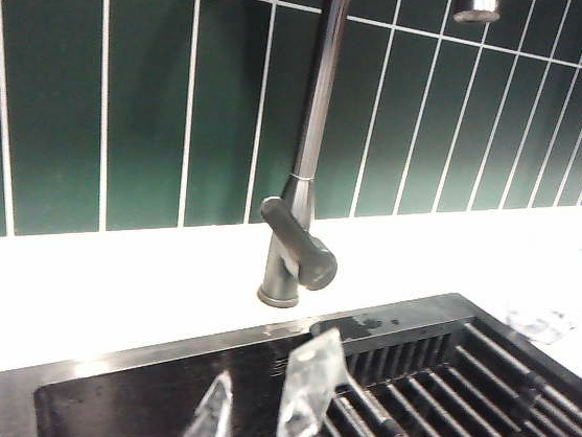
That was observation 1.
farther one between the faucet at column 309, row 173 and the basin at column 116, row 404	The faucet
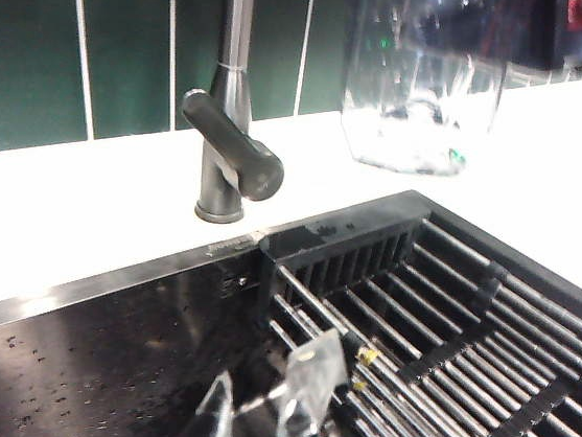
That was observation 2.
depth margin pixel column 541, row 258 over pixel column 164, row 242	0.07 meters
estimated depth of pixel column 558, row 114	0.90 meters
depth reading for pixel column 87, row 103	0.41 meters
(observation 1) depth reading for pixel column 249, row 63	0.48 meters
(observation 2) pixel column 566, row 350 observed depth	0.41 meters
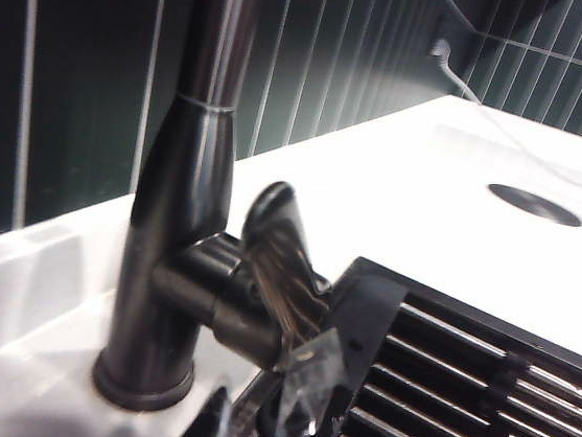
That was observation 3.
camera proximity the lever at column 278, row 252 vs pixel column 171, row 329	The lever at column 278, row 252
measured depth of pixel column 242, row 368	0.26 meters
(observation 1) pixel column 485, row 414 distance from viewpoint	0.51 meters
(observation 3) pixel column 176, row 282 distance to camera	0.19 meters
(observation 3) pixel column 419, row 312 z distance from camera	0.38 meters
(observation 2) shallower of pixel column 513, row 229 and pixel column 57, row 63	Pixel column 57, row 63
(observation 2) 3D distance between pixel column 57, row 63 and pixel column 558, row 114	0.88 meters
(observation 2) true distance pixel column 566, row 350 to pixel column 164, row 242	0.36 meters
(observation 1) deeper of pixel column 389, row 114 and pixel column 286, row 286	Pixel column 389, row 114
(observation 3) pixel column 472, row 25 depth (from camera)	1.62 meters
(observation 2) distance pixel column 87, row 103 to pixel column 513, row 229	0.45 meters
